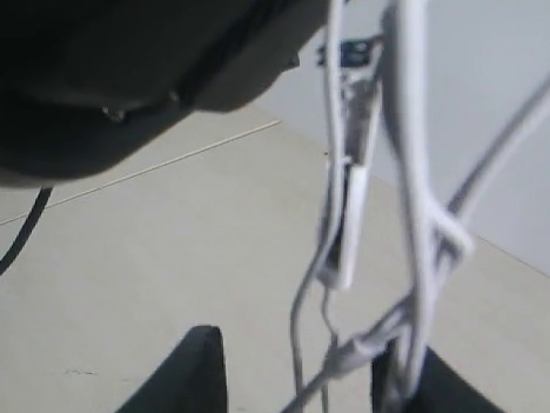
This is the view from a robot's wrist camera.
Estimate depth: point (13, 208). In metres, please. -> 0.709 metres
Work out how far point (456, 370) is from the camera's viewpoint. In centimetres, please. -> 51.3 centimetres
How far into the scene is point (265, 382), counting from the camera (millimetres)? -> 504 millimetres
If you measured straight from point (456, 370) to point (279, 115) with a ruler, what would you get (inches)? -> 19.3 inches
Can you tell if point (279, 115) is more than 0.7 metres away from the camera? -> Yes
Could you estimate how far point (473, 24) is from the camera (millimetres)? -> 547 millimetres
